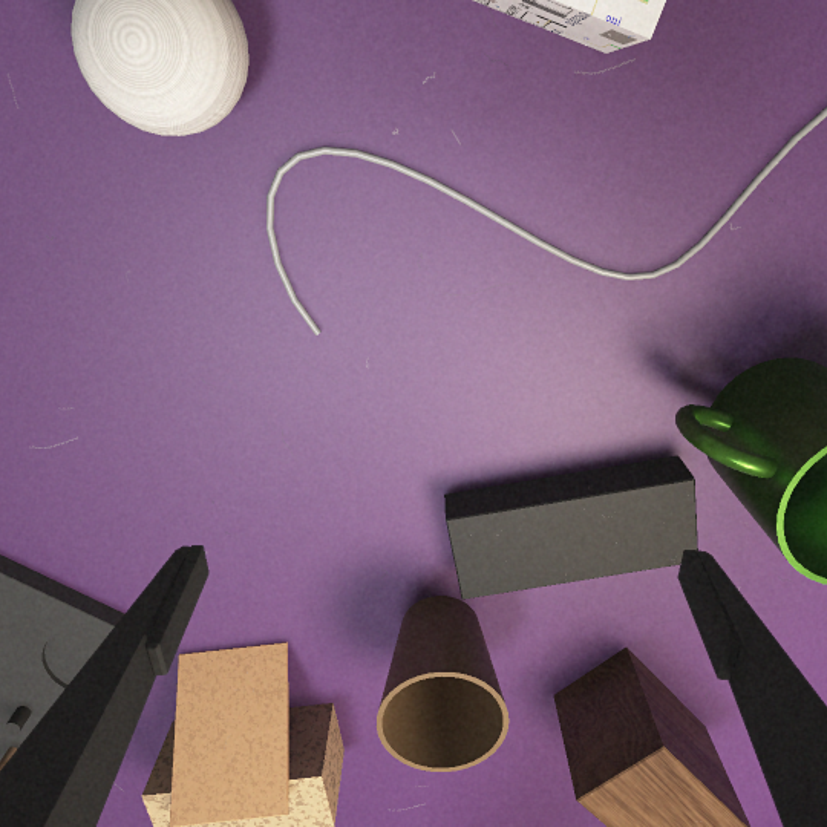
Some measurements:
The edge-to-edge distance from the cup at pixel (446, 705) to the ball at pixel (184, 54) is 0.28 meters.
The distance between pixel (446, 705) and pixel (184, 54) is 0.36 meters.
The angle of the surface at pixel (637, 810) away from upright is 90 degrees.
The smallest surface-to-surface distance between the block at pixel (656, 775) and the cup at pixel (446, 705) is 0.06 meters.
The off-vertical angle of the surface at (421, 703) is 8 degrees.
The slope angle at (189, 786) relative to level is 47 degrees.
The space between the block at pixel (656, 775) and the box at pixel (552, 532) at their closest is 0.08 meters.
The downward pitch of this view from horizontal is 67 degrees.
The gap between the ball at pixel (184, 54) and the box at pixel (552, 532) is 0.22 meters.
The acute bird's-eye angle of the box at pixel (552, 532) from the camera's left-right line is 11 degrees.
